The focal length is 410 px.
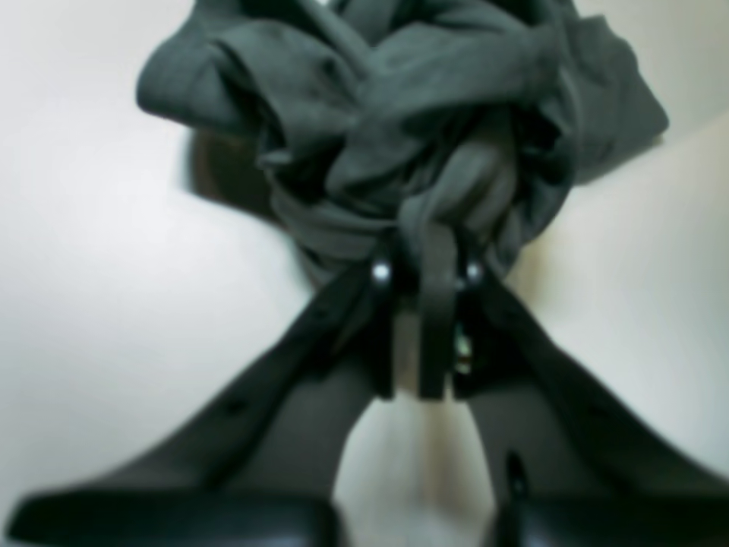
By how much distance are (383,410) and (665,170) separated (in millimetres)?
239

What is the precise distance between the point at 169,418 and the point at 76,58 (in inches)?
5.88

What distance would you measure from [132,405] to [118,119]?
0.111 metres

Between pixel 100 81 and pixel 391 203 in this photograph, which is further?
pixel 100 81

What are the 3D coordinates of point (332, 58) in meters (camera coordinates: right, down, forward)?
(-0.009, -0.062, 0.121)

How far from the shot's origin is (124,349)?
5.99 inches

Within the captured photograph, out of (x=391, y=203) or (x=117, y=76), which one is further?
(x=117, y=76)

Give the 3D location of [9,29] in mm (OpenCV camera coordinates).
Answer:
(-139, -97, 180)

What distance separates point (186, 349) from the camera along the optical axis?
0.511ft

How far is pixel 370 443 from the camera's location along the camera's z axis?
15.7 cm

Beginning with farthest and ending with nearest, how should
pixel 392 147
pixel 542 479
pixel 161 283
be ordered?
pixel 161 283
pixel 392 147
pixel 542 479

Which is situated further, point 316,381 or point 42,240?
point 42,240

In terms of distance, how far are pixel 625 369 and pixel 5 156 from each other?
27.8 centimetres

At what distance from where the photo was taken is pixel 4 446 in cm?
13.8

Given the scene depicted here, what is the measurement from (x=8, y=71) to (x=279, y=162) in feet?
0.421

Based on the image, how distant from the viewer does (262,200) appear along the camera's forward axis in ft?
0.586

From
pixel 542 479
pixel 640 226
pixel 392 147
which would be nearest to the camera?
pixel 542 479

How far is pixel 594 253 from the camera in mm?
212

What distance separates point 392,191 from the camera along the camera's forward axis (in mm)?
122

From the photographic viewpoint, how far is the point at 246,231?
174 mm

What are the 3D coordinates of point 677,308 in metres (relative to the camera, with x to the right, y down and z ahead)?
(0.179, 0.020, 0.214)

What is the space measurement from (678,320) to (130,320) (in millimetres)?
264

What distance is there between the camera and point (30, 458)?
0.453ft
